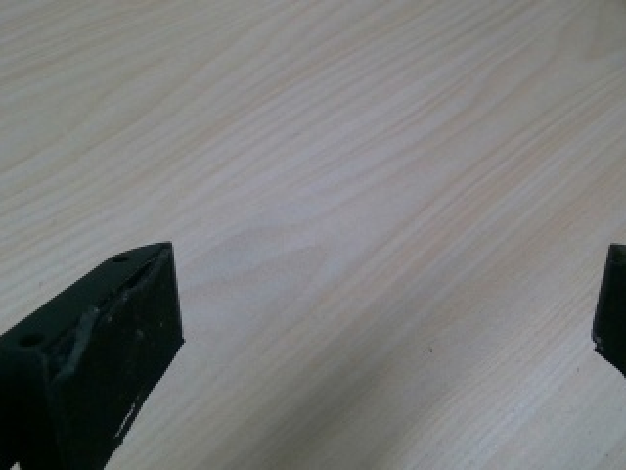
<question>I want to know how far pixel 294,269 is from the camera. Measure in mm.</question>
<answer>Around 183 mm.</answer>
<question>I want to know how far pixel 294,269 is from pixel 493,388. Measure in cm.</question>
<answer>Just about 9.4 cm.</answer>
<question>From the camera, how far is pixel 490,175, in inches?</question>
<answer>I'd estimate 8.0 in.</answer>
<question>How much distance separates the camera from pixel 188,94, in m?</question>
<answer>Somewhere near 0.221 m.</answer>
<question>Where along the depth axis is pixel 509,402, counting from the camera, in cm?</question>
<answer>Estimated at 16.0 cm.</answer>
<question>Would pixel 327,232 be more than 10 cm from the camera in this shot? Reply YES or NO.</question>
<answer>YES</answer>
